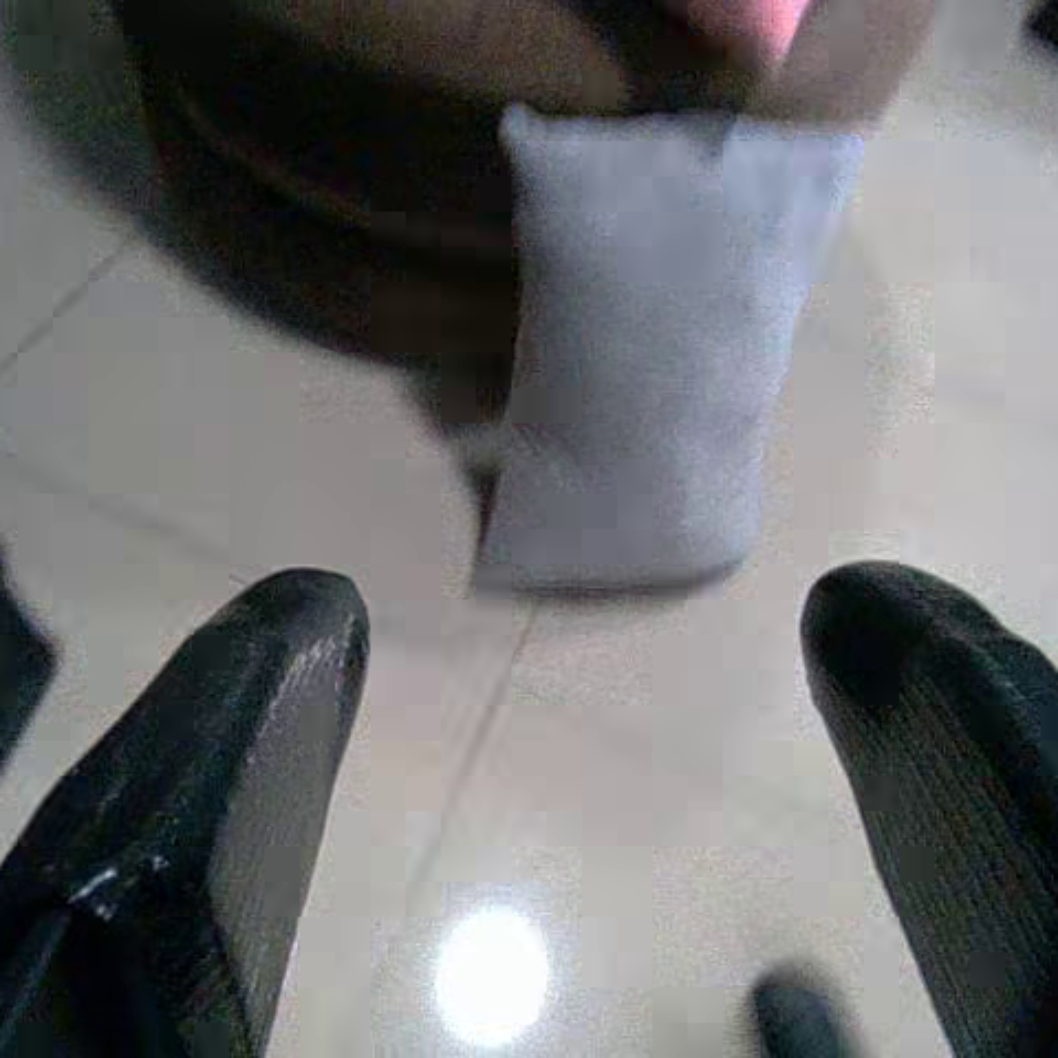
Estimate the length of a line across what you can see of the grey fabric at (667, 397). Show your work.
Actual size ≈ 39.6 cm
Edges: (657, 584), (683, 115)
Size in pixels = √((683 − 657)² + (584 − 115)²) = 470 px
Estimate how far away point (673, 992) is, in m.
0.66
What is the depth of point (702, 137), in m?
0.64
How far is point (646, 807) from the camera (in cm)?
72.8
